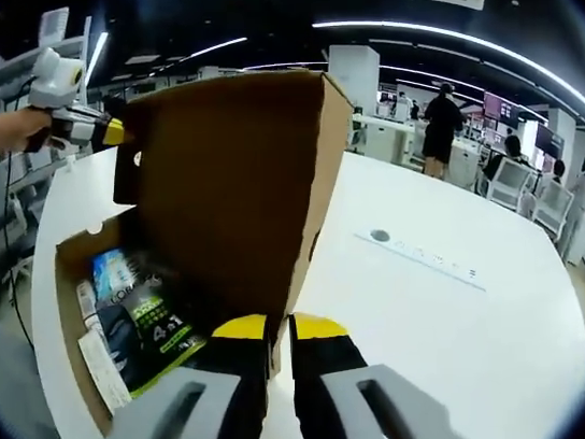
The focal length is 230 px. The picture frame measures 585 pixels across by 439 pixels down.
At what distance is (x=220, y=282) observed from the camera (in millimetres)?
195

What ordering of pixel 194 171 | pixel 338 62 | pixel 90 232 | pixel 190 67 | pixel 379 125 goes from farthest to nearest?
pixel 190 67 > pixel 338 62 > pixel 379 125 > pixel 90 232 > pixel 194 171

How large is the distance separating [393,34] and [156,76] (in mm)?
6220

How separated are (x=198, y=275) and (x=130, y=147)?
205 mm

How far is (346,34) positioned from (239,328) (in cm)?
572.4

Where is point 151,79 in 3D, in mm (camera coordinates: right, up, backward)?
(-3989, 4031, -4613)

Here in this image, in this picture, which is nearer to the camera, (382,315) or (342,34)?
(382,315)

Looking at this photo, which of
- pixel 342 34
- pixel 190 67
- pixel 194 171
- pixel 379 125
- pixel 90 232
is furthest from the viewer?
pixel 190 67

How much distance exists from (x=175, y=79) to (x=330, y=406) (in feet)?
23.72

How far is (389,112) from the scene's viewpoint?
4.67 m

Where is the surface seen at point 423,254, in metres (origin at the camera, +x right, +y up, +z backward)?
(0.249, -0.067, -0.376)

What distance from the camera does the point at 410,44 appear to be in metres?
3.36

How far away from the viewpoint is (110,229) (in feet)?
0.84

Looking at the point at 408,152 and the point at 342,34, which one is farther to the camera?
the point at 342,34

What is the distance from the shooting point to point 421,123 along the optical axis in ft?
7.50

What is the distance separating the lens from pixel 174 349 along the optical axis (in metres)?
0.15

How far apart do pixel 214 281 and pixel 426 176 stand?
885mm

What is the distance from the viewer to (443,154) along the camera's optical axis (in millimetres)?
2121

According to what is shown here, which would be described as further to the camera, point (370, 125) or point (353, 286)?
point (370, 125)

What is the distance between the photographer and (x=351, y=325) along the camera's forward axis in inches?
9.93

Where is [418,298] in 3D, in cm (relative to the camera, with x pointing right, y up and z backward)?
(18.9, -11.8, -28.5)

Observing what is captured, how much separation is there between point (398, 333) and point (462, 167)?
112.15 inches

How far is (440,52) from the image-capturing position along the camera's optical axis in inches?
123.70
